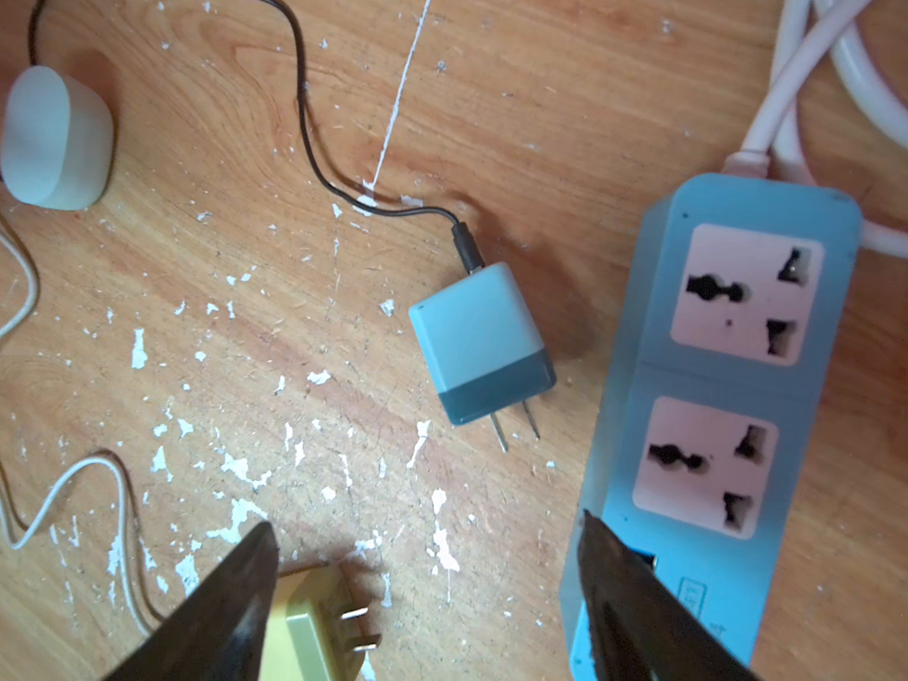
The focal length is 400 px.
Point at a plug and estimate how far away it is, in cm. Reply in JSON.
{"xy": [480, 339], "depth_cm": 13.7}
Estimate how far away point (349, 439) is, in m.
0.180
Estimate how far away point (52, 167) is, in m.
0.186
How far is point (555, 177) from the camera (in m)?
0.156
